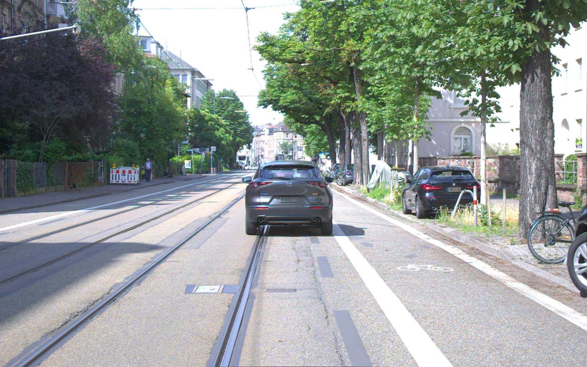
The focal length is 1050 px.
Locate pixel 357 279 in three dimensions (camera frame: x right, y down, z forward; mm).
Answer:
(834, 1248, 13250)

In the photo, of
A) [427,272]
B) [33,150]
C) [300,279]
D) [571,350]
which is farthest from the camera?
[33,150]

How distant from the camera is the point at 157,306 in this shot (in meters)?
10.7

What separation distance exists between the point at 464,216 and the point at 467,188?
12.2 ft

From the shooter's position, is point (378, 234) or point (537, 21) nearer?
point (537, 21)

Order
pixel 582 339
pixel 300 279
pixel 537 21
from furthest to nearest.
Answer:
pixel 537 21 → pixel 300 279 → pixel 582 339

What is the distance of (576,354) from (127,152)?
69289 mm

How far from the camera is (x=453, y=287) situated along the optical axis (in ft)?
41.4

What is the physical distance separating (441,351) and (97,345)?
2794mm

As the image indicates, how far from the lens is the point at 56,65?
52.6 meters

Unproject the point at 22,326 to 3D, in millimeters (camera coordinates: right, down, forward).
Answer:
(-2423, 1315, 9449)

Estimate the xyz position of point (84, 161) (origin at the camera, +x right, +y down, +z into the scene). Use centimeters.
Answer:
(-1136, -98, 5738)

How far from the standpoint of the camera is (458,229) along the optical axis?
22.1 m

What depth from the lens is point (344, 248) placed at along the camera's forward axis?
17832mm

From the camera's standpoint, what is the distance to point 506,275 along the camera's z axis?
556 inches

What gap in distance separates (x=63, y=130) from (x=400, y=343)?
152ft

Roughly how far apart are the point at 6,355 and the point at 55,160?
43781 millimetres

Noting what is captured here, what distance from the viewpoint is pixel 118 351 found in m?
8.17

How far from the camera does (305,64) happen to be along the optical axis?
212 feet

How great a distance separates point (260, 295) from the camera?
38.2 feet

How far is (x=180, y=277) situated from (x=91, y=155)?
54953mm

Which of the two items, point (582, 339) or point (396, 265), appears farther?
point (396, 265)
